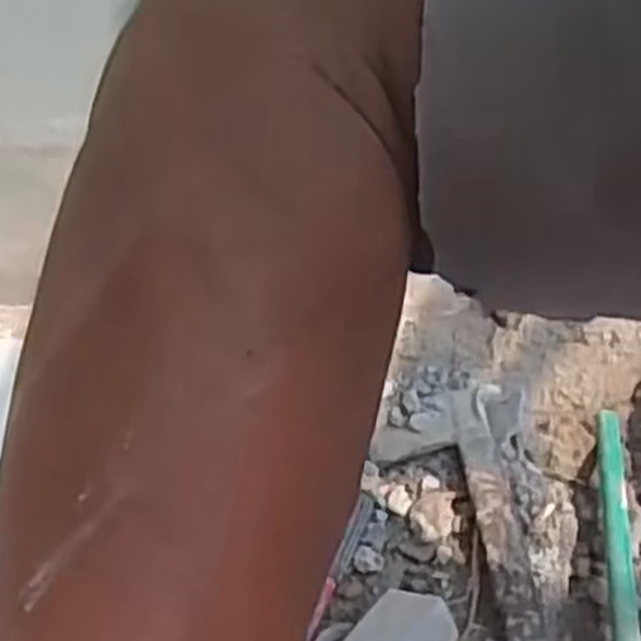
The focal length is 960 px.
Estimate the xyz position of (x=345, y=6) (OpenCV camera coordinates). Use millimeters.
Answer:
(5, -58, 183)

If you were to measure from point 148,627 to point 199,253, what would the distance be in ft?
0.212

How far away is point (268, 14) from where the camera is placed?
0.610ft

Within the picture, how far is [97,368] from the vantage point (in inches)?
6.62

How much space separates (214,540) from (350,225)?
62mm

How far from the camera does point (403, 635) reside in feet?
2.347

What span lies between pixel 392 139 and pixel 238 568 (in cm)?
8.3

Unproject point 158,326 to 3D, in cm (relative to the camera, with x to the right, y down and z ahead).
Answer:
(-2.8, 0.1, 16.8)

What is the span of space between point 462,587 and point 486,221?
67.9cm

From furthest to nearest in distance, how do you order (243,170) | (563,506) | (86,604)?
1. (563,506)
2. (243,170)
3. (86,604)

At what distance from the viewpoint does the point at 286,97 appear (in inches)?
7.13

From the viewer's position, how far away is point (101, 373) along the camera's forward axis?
16.8 cm

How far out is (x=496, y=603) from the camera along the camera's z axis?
2.573 ft

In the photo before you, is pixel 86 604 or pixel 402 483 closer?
pixel 86 604

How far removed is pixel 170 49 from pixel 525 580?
66.6 centimetres

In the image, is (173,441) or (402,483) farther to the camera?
(402,483)

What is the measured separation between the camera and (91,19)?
830 mm

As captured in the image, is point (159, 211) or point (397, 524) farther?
point (397, 524)

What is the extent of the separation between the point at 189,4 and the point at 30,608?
11.8 centimetres

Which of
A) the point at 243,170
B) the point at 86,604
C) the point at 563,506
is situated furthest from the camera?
the point at 563,506

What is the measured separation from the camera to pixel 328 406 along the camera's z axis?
174mm

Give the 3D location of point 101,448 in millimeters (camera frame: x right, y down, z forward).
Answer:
(-37, 22, 163)

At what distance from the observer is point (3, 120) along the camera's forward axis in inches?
35.15
